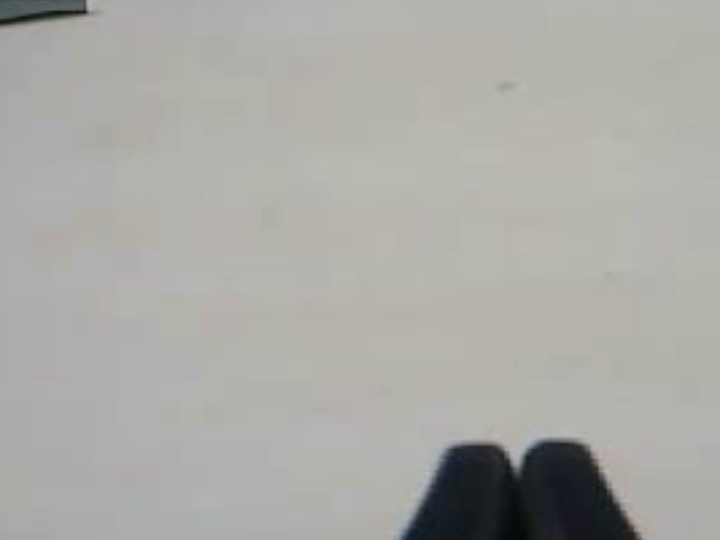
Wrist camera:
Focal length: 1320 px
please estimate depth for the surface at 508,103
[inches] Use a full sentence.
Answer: The distance between the lens and the surface at 508,103 is 19.2 in.
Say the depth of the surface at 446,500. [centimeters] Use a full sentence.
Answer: Along the camera's viewing axis, the surface at 446,500 is 10.5 cm out.
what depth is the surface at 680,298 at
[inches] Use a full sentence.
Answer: From the lens, the surface at 680,298 is about 15.3 in away.
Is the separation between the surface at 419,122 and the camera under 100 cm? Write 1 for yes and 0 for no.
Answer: 1
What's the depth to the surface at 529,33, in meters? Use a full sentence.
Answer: The surface at 529,33 lies at roughly 0.530 m from the camera.
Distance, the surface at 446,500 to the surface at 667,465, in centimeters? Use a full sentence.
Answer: The distance separating the surface at 446,500 and the surface at 667,465 is roughly 24.5 cm.
